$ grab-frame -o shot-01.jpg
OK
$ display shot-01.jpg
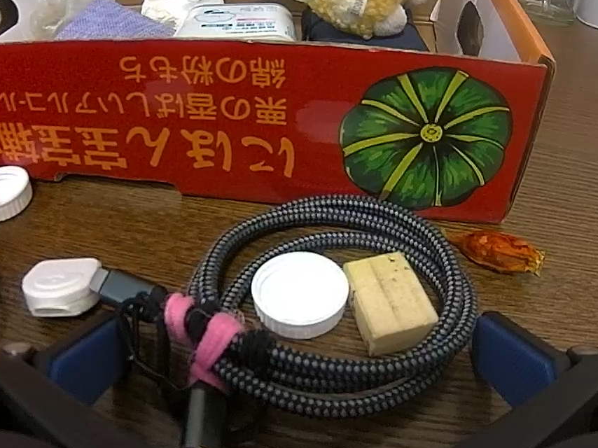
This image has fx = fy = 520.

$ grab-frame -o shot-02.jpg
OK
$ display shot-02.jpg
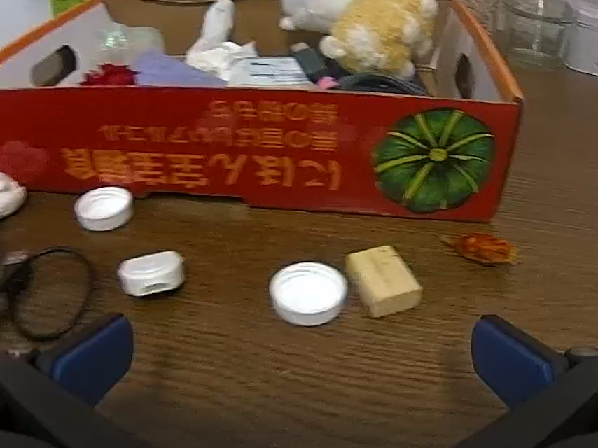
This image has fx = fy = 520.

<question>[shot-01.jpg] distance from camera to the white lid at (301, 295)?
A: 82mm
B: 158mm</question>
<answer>B</answer>
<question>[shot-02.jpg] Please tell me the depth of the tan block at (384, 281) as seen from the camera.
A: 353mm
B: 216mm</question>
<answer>B</answer>
